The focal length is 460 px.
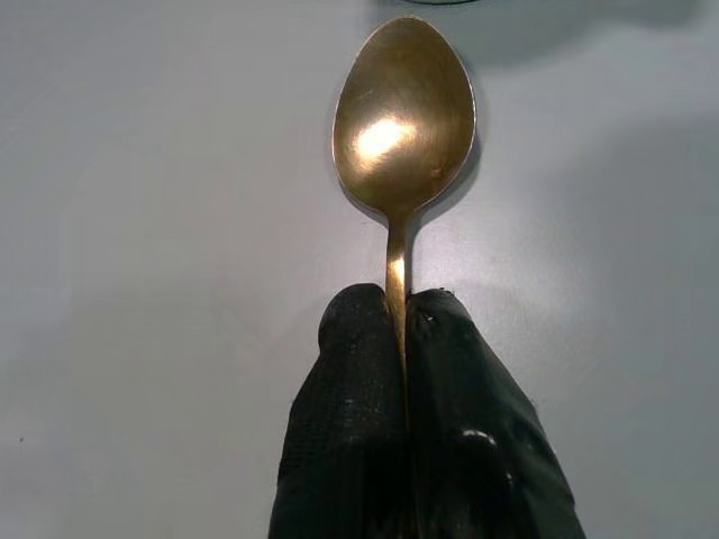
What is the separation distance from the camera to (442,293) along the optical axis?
0.325 feet

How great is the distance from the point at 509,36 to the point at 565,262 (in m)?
0.068

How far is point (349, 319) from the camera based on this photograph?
82 millimetres

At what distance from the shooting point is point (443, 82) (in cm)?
11.6

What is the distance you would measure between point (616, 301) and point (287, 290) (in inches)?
3.06

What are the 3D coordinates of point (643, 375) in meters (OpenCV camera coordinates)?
(0.059, 0.022, 0.097)

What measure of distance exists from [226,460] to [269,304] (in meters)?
0.038

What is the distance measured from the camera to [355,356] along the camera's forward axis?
0.071 meters

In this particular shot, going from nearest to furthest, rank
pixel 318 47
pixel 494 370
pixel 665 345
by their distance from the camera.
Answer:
1. pixel 494 370
2. pixel 665 345
3. pixel 318 47

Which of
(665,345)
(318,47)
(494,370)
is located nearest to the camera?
(494,370)

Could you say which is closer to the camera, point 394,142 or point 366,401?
point 366,401

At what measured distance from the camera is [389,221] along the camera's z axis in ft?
0.366

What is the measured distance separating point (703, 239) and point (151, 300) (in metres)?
0.139

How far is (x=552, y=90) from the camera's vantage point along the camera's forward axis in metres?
0.121

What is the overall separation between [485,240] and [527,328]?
0.075ft

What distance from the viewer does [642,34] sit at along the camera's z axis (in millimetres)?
122

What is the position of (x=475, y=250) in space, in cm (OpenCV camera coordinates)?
(2.7, -0.5, 11.1)

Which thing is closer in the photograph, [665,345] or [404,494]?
[404,494]

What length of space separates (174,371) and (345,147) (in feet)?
0.237

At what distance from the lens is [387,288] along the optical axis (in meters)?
0.108

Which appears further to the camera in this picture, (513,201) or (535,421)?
(513,201)

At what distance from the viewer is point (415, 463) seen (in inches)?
2.54

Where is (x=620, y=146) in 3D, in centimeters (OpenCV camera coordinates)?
(6.4, -3.1, 11.3)
